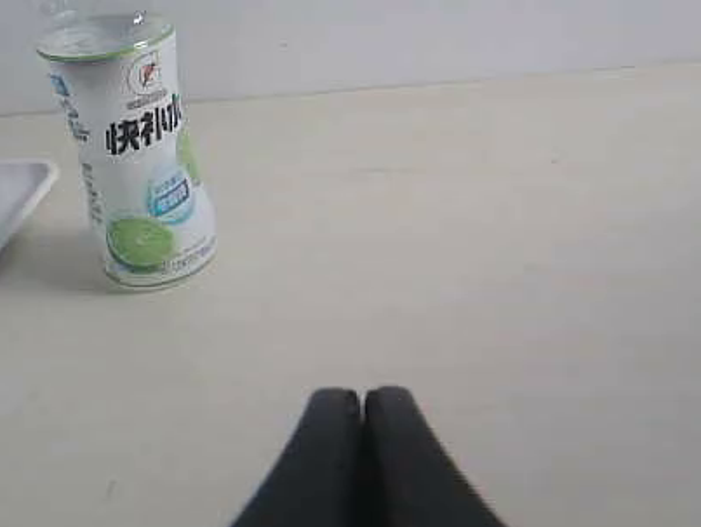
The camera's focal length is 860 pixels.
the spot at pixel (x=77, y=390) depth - 43.0 cm
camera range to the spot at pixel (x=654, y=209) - 50.6 cm
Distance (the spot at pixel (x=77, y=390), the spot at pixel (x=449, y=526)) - 38.1 cm
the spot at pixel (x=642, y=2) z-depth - 65.5 cm
